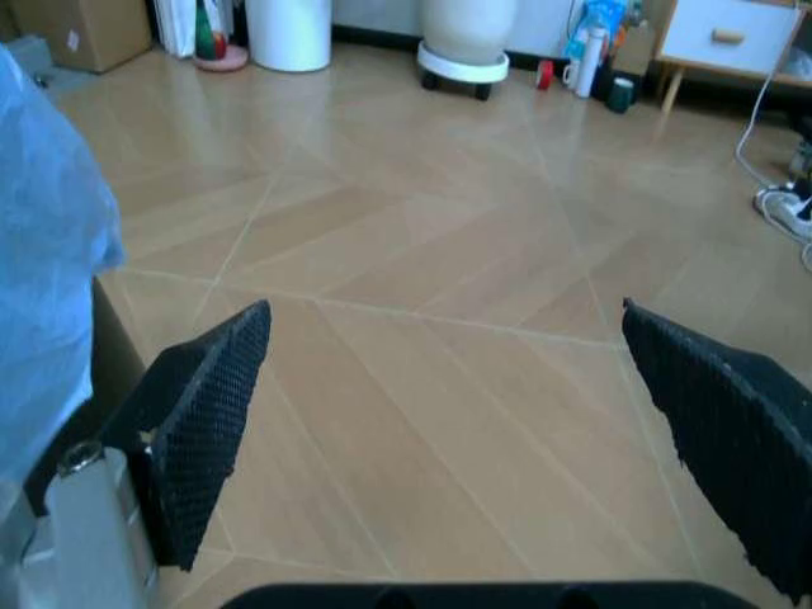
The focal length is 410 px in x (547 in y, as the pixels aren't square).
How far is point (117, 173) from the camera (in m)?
1.07
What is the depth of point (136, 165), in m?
1.11
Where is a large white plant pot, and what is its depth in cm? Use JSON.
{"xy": [463, 31], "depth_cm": 159.0}
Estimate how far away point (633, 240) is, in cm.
110.9
